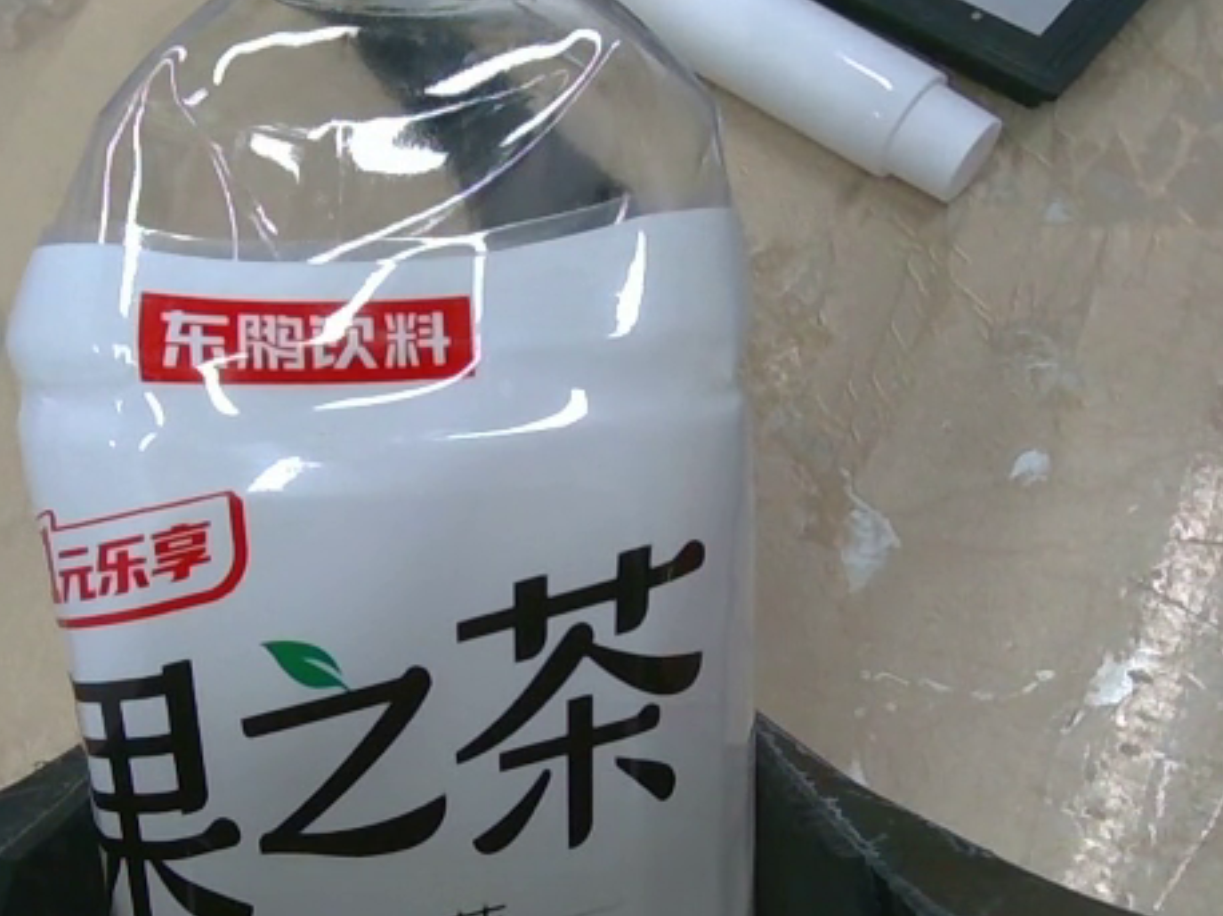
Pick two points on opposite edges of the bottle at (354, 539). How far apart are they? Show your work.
Real size ≈ 6.1 cm
Endpoints: (44, 539), (749, 539)
Size in the image = 749 - 44 = 705 px
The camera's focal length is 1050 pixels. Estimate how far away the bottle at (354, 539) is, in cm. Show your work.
Depth = focal length * real size / size in the image = 1050 * 6.1 / 705 = 9.1 cm
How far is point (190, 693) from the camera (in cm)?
8.8
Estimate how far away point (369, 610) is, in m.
0.087
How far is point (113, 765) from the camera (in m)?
0.091
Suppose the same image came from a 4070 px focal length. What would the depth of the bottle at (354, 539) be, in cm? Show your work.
Depth = focal length * real size / size in the image = 4070 * 6.1 / 705 = 35.2 cm
